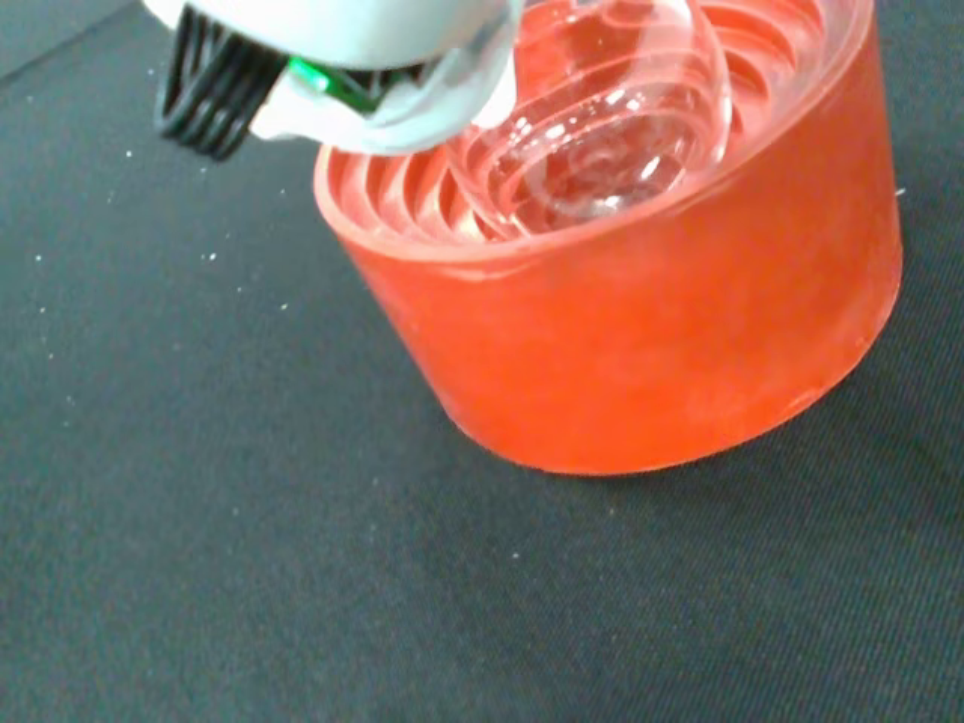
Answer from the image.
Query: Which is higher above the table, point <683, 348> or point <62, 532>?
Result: Point <683, 348>
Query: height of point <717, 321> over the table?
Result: 1 inch
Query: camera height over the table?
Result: 5 inches
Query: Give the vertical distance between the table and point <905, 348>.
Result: 0 inches
